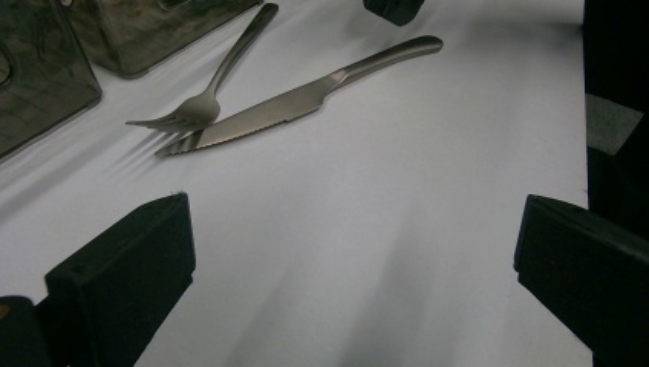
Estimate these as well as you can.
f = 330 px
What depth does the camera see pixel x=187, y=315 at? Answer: 12.4 centimetres
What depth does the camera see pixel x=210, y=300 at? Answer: 12.8 centimetres
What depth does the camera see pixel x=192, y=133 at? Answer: 18.1 centimetres
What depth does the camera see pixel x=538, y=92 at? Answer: 24.9 centimetres
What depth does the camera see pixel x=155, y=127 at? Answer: 18.1 centimetres
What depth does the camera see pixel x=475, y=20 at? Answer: 31.5 centimetres
